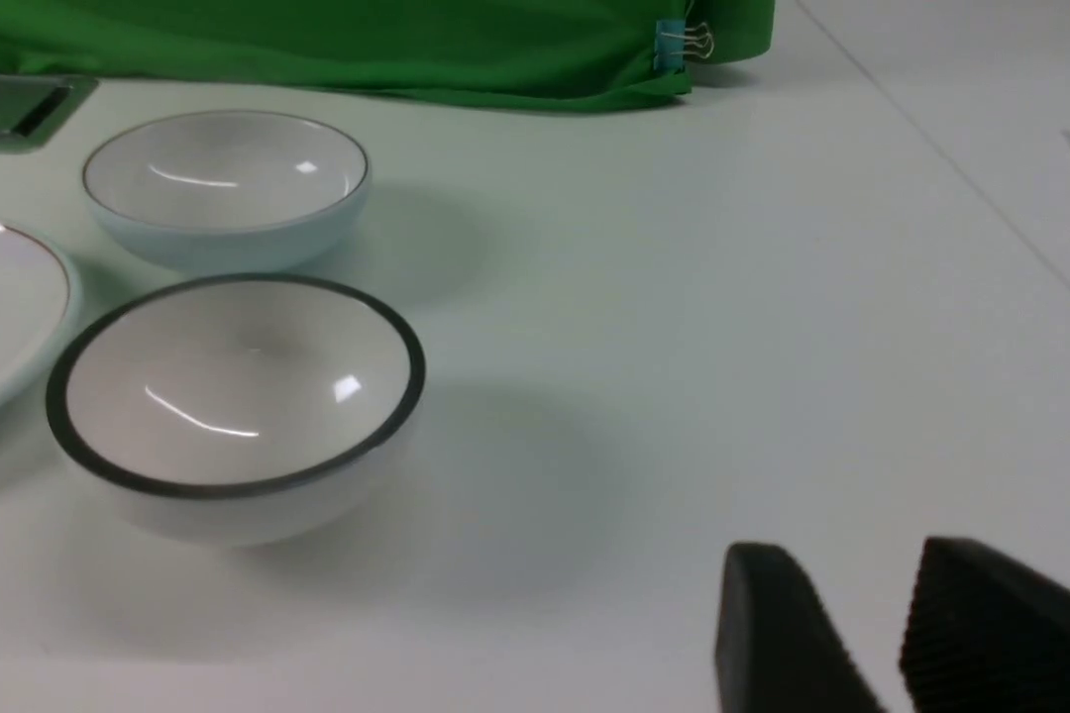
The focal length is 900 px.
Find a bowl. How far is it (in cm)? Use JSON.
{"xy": [235, 389], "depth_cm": 32.1}
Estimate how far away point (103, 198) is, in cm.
42.3
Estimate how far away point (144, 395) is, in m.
0.298
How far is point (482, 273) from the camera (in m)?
0.446
